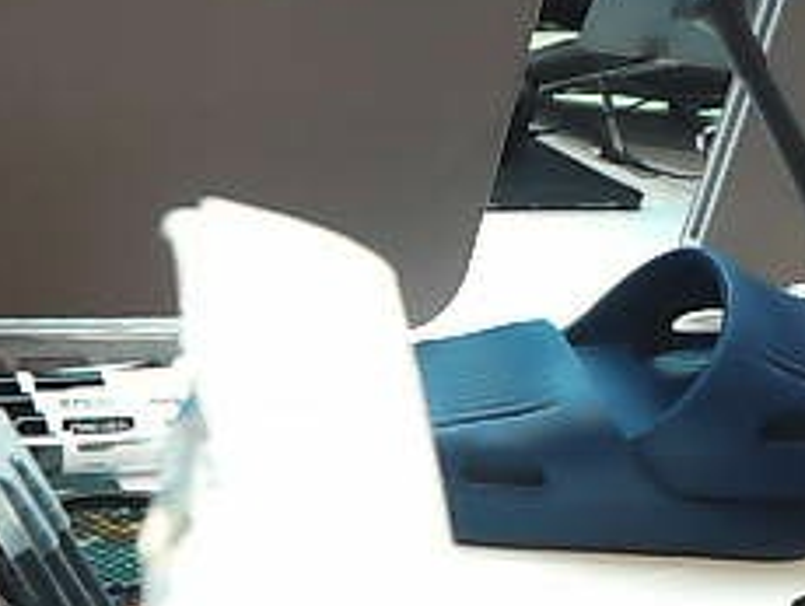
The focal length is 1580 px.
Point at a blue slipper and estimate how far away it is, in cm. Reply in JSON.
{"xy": [621, 432], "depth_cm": 68.0}
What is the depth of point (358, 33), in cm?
72.8
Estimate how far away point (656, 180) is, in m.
1.309
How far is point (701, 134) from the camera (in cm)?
142.5
